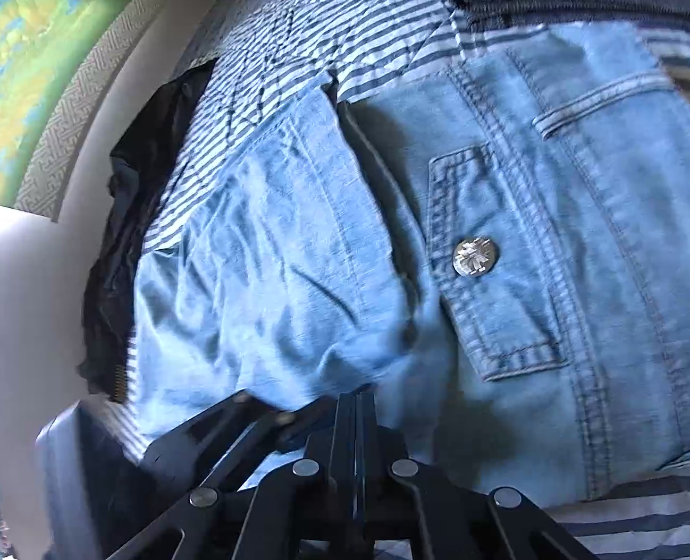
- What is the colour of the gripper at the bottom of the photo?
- The gripper is black.
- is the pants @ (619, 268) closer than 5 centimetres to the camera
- No.
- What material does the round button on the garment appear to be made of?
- Silver-toned metal
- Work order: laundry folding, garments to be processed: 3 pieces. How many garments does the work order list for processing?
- 3 pieces
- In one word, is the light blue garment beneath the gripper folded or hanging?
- Folded
